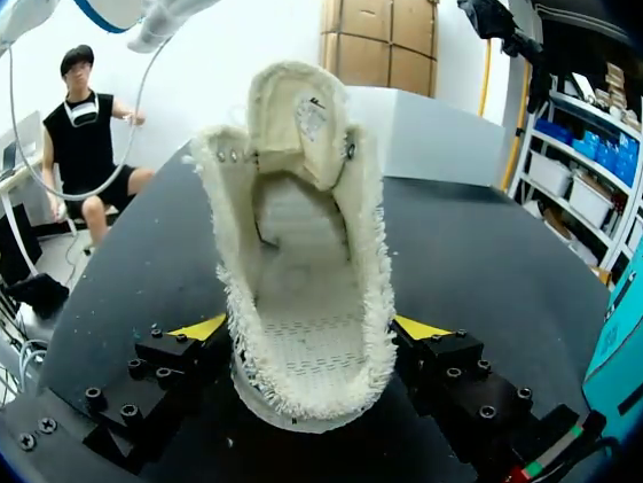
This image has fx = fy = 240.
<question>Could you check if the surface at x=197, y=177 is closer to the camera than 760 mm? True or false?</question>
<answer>true</answer>
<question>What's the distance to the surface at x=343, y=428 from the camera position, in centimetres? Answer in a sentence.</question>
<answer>Along the camera's viewing axis, the surface at x=343, y=428 is 8.8 cm out.</answer>
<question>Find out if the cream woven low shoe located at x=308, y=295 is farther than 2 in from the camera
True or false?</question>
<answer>true</answer>
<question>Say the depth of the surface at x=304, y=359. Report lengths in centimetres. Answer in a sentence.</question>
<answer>Seen from the camera, the surface at x=304, y=359 lies at a depth of 9.8 cm.</answer>
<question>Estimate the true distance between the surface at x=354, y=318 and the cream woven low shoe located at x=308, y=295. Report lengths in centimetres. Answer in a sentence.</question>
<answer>Measured in 3D, the distance from the surface at x=354, y=318 to the cream woven low shoe located at x=308, y=295 is 3.2 cm.</answer>
